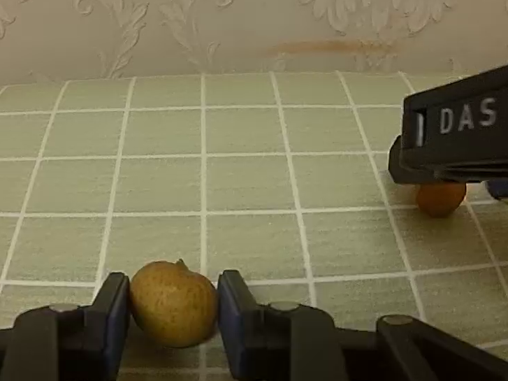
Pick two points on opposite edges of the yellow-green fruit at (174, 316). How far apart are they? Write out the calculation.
Physical size ≈ 2.3 cm
Edge pixels: (174, 263), (174, 347)
Size in the image = 347 − 263 = 84 px
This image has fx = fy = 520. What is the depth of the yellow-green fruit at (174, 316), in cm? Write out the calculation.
Distance from the camera = focal length × physical size ÷ size in the image = 520 × 2.3 ÷ 84 = 14.2 cm
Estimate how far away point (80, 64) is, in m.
0.307
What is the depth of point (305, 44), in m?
0.295
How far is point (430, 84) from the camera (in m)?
0.263
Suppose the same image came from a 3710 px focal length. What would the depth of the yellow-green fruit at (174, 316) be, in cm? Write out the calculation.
Distance from the camera = focal length × physical size ÷ size in the image = 3710 × 2.3 ÷ 84 = 101.6 cm
